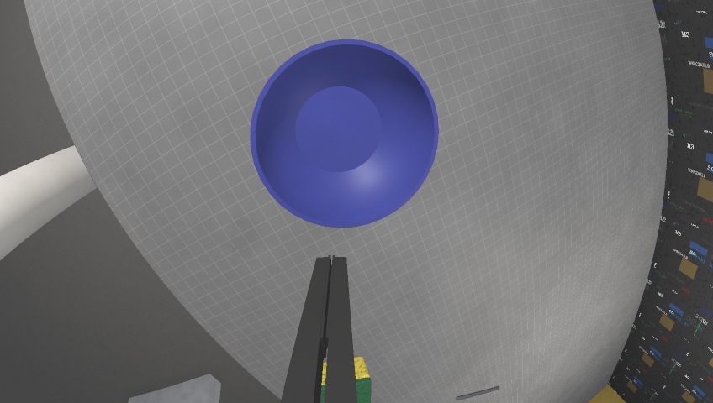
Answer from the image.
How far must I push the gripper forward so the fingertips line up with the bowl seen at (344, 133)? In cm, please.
11.4
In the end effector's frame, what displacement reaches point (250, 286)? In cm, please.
left 7.7, down 9.5, forward 8.6
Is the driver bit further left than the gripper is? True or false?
False
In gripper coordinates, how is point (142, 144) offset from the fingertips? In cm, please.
left 14.0, up 2.8, forward 8.7
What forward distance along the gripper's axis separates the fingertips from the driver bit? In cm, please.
11.2
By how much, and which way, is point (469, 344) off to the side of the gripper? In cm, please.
right 14.7
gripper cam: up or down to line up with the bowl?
up
